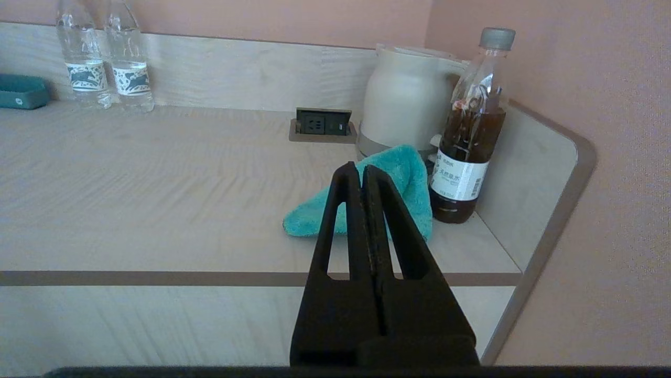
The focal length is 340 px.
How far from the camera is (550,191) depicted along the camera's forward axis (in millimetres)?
336

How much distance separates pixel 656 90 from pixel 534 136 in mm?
106

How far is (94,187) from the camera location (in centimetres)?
46.6

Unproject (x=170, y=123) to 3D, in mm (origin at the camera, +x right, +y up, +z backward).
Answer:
(-339, 136, -683)

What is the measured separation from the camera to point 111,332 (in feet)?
1.228

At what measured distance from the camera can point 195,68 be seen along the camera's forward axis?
0.732m

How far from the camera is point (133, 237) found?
386 millimetres

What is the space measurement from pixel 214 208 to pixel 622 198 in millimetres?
438

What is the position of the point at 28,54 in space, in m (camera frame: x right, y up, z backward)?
(-0.638, 0.282, -0.692)

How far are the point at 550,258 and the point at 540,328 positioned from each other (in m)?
0.085

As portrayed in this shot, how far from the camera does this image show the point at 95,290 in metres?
0.343

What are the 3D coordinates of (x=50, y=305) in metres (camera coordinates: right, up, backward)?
(-0.298, -0.119, -0.348)

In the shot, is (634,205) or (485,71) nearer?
(634,205)

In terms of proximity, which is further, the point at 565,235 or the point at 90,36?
the point at 90,36

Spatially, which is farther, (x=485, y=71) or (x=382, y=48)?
(x=382, y=48)

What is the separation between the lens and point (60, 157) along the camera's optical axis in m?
0.529

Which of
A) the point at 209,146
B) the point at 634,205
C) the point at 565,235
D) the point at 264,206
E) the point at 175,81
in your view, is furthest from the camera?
the point at 175,81

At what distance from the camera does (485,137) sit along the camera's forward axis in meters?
0.379

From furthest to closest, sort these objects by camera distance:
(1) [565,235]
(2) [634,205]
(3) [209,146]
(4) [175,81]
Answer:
(4) [175,81] → (3) [209,146] → (1) [565,235] → (2) [634,205]

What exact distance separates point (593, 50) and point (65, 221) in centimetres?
59.9

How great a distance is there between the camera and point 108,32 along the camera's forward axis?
2.112 feet

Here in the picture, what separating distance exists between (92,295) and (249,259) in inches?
6.41

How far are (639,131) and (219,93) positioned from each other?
73.1 centimetres
